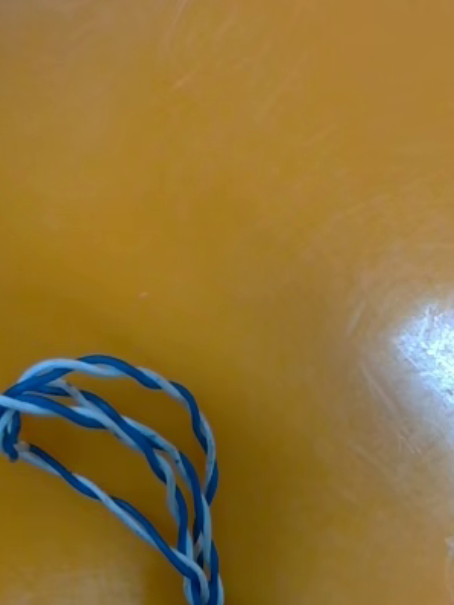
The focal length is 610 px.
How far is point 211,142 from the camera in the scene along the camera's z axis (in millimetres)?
82

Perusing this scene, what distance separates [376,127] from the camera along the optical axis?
0.084 meters

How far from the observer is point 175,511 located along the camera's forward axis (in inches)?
3.60

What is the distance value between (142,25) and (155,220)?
0.024 m

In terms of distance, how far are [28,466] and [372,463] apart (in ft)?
0.174

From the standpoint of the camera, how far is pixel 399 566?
98 millimetres

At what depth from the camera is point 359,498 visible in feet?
0.311

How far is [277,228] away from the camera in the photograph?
0.280 ft

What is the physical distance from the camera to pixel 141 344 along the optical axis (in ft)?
0.284

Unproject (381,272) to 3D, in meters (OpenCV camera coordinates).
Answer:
(0.022, -0.004, 0.088)

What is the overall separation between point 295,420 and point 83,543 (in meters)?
0.039

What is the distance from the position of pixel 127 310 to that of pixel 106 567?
4.2cm

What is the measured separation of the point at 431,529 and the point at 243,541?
0.103 feet

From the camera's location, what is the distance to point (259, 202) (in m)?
0.084

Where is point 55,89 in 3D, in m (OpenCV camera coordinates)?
(-0.022, -0.027, 0.079)

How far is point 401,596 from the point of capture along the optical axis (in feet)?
0.326

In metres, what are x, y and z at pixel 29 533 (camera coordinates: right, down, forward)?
(-0.031, 0.036, 0.090)

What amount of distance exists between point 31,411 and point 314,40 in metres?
0.063
